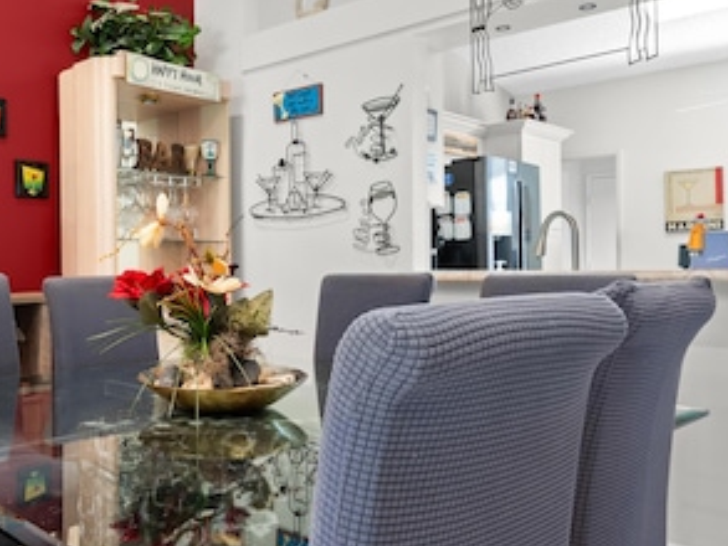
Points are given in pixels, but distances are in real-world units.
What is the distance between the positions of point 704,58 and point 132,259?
195 inches

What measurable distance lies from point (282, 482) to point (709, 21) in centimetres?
554

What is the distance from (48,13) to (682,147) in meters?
5.26

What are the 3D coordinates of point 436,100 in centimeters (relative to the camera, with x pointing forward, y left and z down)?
(393, -31, -82)

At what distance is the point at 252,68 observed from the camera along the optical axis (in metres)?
4.19

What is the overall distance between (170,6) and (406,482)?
4.18 meters

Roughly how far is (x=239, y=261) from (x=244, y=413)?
2.61m

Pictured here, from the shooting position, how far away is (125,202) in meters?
3.73

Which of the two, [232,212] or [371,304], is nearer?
[371,304]

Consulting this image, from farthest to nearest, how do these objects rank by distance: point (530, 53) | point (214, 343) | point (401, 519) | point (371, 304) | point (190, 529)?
point (530, 53), point (371, 304), point (214, 343), point (190, 529), point (401, 519)

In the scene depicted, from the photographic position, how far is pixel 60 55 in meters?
3.69

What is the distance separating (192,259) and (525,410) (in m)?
1.15

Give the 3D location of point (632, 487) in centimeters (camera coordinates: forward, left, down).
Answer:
(115, -34, 29)

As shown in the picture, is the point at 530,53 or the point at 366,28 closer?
the point at 366,28

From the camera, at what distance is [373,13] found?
147 inches

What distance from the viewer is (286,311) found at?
4111mm

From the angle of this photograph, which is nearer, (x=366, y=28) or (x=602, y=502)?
(x=602, y=502)

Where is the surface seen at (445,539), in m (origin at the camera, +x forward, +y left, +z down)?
(0.63, -0.06, 0.21)

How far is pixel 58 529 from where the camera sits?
0.94m

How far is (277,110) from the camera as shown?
161 inches

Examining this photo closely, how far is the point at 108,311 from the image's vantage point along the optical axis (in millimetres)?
2598

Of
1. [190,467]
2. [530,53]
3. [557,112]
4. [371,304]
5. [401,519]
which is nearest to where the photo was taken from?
[401,519]

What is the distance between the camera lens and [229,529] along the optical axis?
3.30 feet
